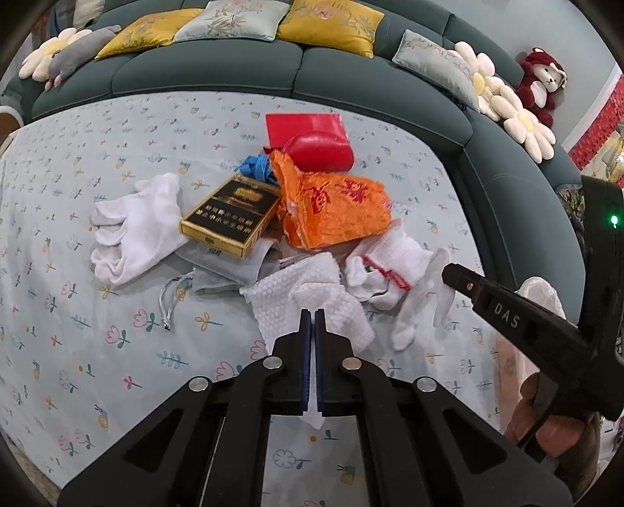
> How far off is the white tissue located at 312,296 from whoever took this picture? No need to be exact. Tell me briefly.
The white tissue located at 312,296 appears at a camera distance of 16 centimeters.
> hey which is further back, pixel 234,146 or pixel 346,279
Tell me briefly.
Checking pixel 234,146 against pixel 346,279, the farther from the camera turns out to be pixel 234,146.
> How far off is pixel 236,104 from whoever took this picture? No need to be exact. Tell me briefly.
The camera is separated from pixel 236,104 by 30 centimeters.
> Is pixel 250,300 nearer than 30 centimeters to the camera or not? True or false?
True
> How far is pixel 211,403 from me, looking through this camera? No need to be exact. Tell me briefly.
Relative to the camera, pixel 211,403 sits at a depth of 6 centimeters.
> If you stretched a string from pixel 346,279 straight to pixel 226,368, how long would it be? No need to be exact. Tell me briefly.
The real-world distance between pixel 346,279 and pixel 226,368 is approximately 12 centimeters.
